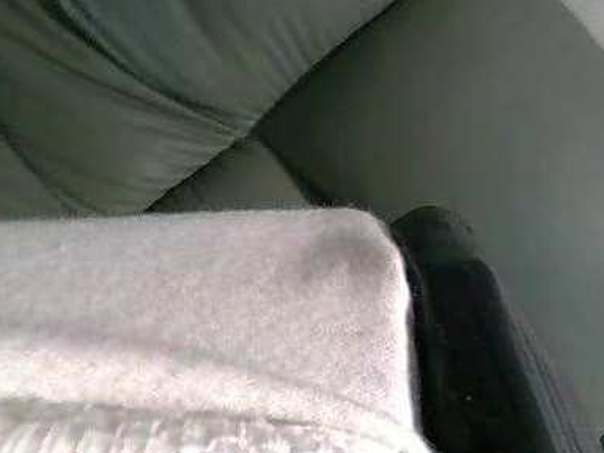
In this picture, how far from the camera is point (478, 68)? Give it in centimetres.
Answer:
66cm
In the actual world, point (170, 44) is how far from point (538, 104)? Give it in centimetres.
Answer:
40cm
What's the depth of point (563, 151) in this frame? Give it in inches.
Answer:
25in
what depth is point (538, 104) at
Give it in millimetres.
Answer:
645mm
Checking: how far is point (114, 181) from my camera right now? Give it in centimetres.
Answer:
74cm
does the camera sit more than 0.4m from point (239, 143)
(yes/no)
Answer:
yes
